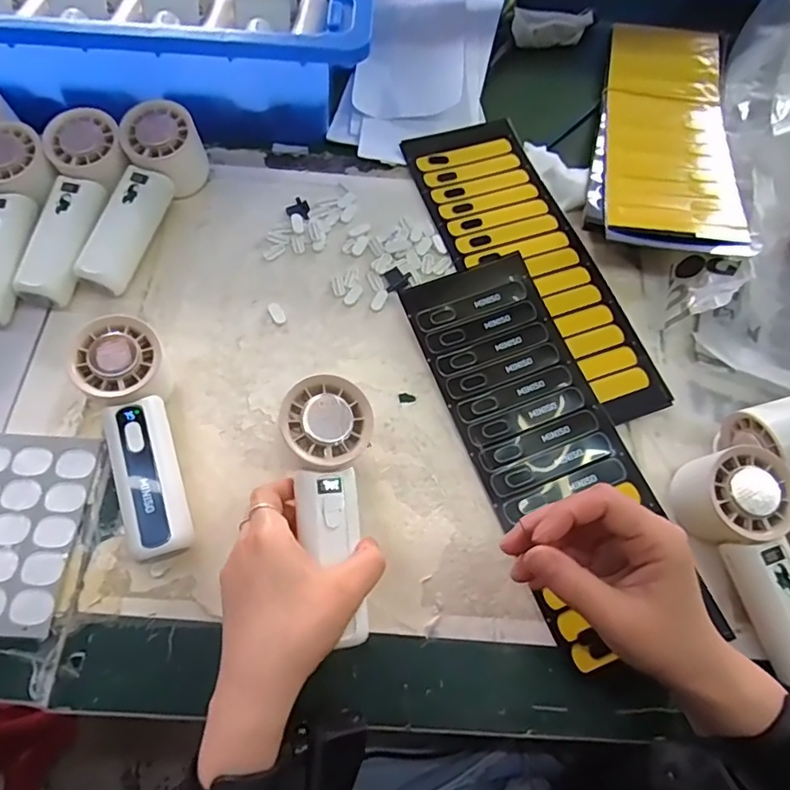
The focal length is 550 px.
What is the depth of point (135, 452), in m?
0.335
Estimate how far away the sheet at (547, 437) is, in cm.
38.8
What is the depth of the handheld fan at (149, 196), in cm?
43.0
